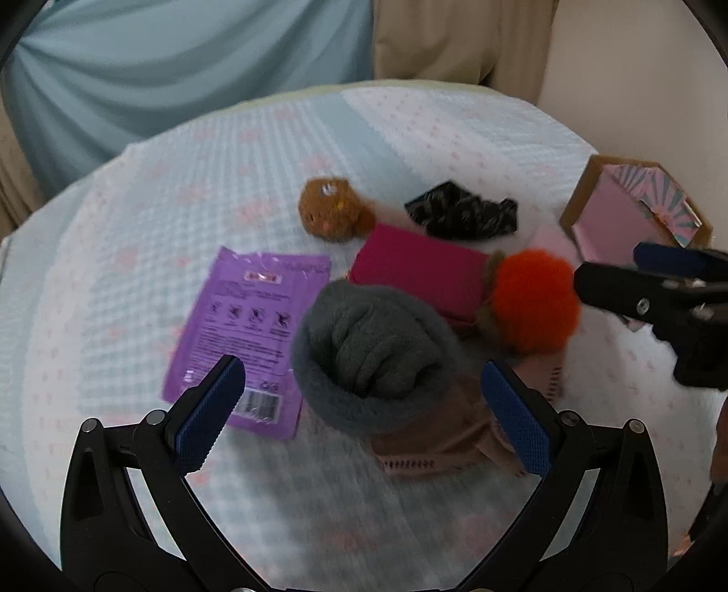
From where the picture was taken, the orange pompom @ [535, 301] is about 0.152 meters away.
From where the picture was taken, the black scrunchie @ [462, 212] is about 0.242 meters away.
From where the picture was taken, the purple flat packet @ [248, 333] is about 0.206 meters away.
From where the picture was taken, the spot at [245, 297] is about 0.227 meters away.
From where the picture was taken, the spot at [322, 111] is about 0.475 meters away.
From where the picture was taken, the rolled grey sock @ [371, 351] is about 0.131 meters away.
